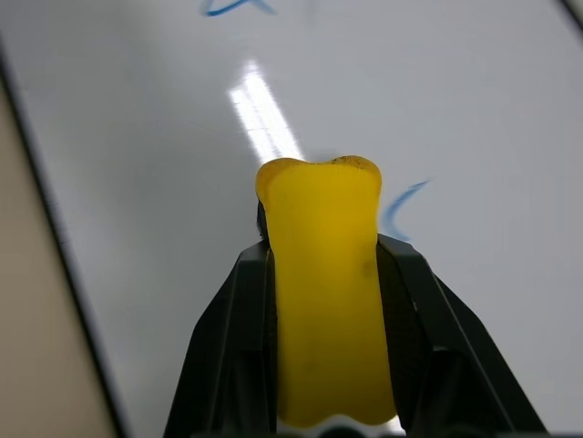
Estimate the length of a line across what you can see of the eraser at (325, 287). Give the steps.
Real size: about 5.7 cm
Edge pixels: (317, 164), (334, 415)
Size in pixels = sqrt((334 - 317)^2 + (415 - 164)^2) = 252 px
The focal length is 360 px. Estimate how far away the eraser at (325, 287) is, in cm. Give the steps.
Distance from the camera = focal length * real size / size in pixels = 360 * 5.7 / 252 = 8.1 cm
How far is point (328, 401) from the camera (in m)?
0.075
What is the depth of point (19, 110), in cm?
11.8
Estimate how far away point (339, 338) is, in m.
0.078
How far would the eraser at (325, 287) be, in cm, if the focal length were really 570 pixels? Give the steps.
Distance from the camera = focal length * real size / size in pixels = 570 * 5.7 / 252 = 12.9 cm
